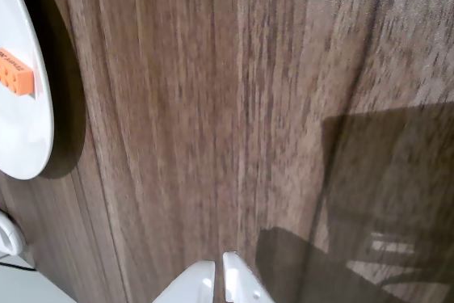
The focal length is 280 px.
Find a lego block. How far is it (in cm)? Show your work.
Location: (8, 69)
Endpoints: (1, 83), (18, 60)
Apparent span = sqrt((18 - 1)^2 + (83 - 60)^2) = 29 px
Physical span ≈ 2.0 cm
Depth = focal length * physical span / apparent span = 280 * 2.0 / 29 = 19.3 cm
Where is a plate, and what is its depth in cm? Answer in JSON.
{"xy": [10, 126], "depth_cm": 25.1}
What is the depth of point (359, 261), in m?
0.113
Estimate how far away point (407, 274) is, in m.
0.103
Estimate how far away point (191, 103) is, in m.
0.134
